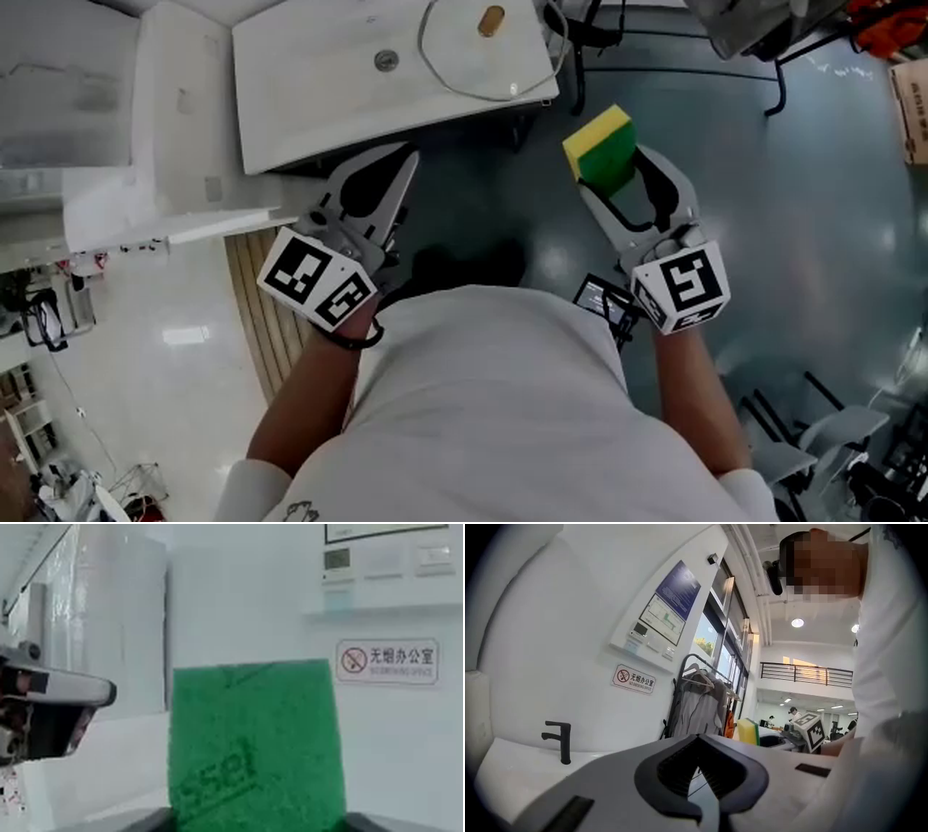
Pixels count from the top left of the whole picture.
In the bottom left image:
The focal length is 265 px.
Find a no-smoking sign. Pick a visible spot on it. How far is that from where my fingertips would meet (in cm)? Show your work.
Where the fingertips would meet: pixel (243, 799), depth ≈ 10.7 cm
No-smoking sign: pixel (384, 661), depth ≈ 62.2 cm
Ahead = object depth - fingertip depth = 62.2 - 10.7 = 51.5 cm
Right of the fingertips ≈ 31.4 cm
Down from the fingertips ≈ -8.5 cm
Distance = √(ahead² + right² + down²) = √(51.5² + 31.4² + (-8.5)²) = 60.9 cm
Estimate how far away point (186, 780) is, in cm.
9.4
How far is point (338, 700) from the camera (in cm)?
68.9
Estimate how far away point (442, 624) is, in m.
0.54
